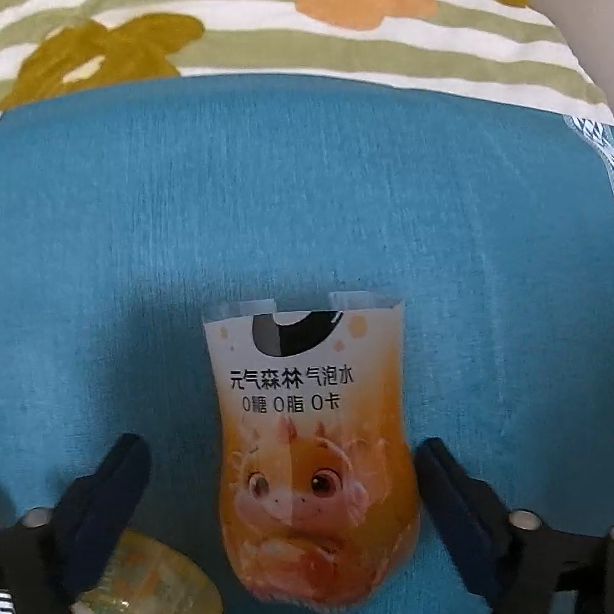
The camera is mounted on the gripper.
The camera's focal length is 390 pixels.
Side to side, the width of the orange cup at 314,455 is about 49 millimeters.
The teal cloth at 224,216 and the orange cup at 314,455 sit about 98 millimeters from each other.
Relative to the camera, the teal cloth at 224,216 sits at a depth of 143 millimeters.
